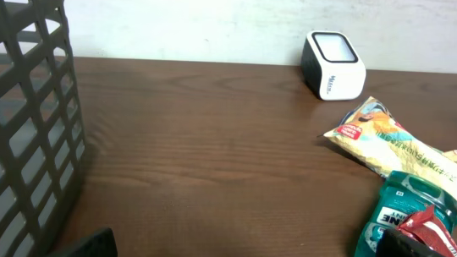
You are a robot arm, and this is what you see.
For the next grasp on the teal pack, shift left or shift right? Right.
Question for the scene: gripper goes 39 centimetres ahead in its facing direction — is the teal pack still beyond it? Nope.
